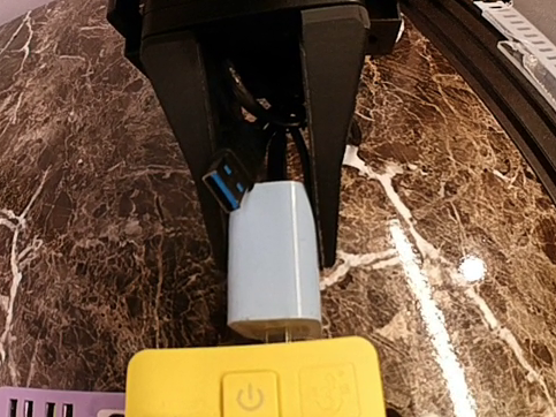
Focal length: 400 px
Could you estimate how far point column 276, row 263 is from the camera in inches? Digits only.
4.2
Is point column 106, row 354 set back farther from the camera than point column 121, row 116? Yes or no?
no
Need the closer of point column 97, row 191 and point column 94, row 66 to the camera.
point column 97, row 191
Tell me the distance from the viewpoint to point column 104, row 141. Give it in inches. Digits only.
10.2
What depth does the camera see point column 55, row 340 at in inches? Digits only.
7.1
